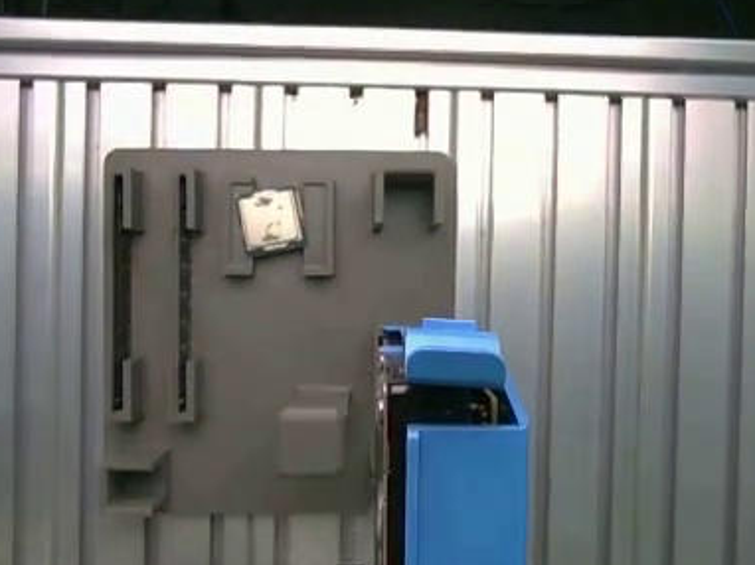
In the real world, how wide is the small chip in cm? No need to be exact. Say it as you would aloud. four centimetres
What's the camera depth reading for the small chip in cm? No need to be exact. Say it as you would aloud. forty-five centimetres
